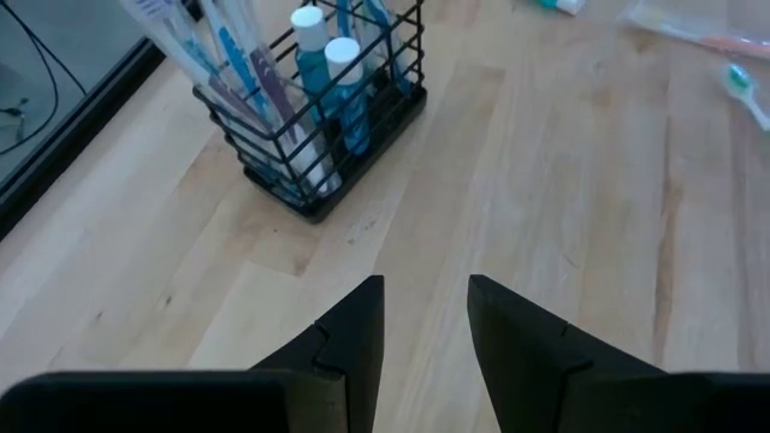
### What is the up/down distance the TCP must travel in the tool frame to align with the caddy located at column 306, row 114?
up by 1.4 inches

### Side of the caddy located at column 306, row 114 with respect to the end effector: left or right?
left

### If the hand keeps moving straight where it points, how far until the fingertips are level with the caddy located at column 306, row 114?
5.8 inches

